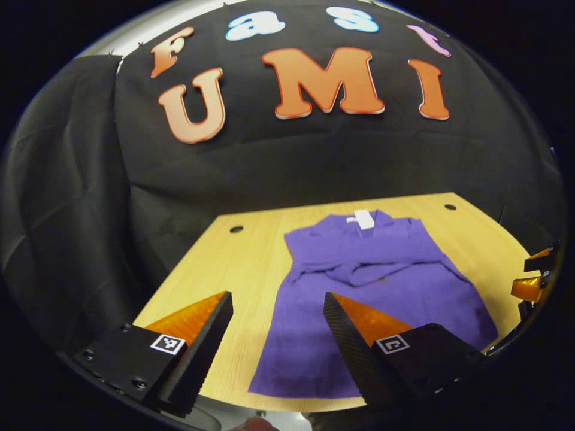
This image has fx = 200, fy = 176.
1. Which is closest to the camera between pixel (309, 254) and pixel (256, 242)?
pixel (309, 254)
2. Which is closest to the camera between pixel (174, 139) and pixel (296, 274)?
pixel (296, 274)
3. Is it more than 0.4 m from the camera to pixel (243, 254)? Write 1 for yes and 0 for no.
1
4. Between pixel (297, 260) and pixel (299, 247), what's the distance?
0.066 m
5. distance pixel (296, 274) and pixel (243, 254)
0.198 m
